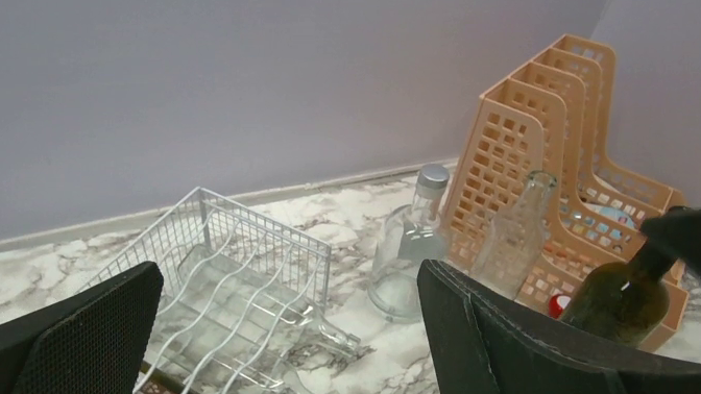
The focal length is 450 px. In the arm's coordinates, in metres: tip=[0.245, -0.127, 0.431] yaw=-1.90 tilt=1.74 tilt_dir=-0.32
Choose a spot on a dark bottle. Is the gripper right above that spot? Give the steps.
Dark bottle: pixel (618, 306)
Going straight down, the gripper lands: below the picture
Offset right in the picture ≈ 0.320 m
Offset up in the picture ≈ 0.165 m
Picture right, in the arm's axes = (cos(yaw), sin(yaw)) = (cos(-1.90), sin(-1.90)) = (-0.323, -0.946)
Picture up, in the arm's axes = (-sin(yaw), cos(yaw)) = (0.946, -0.323)
Move = offset right * picture right + offset up * picture up = 0.320 * (-0.323, -0.946) + 0.165 * (0.946, -0.323) = (0.053, -0.356) m
Target = tip + move = (0.245, -0.127) + (0.053, -0.356) = (0.298, -0.483) m
Length of the move = sqrt(0.053^2 + (-0.356)^2) = 0.360 m
Lined up (within 0.02 m)? 0.360 >= 0.02, so no
